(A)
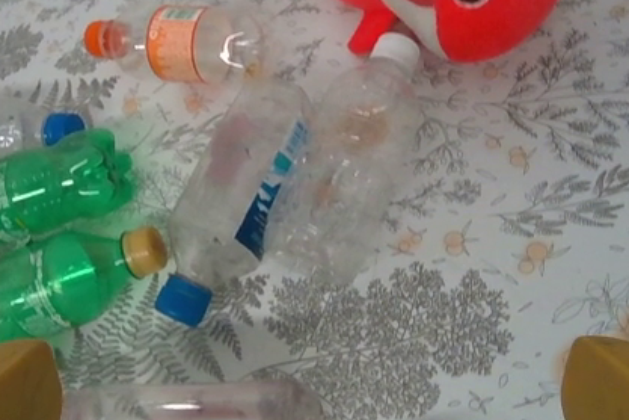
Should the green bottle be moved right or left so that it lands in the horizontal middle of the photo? Right
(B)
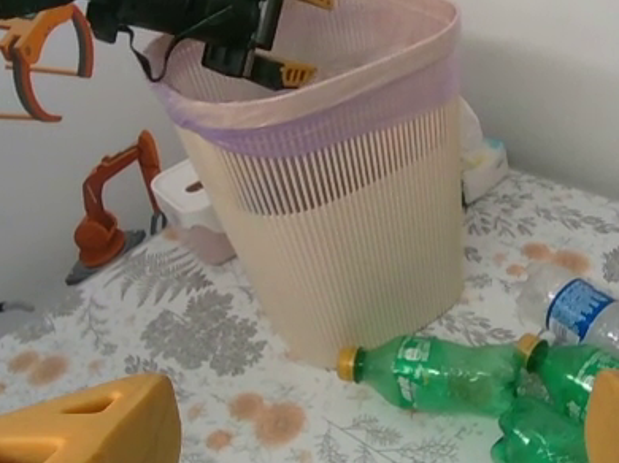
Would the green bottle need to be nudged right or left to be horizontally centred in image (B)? Left
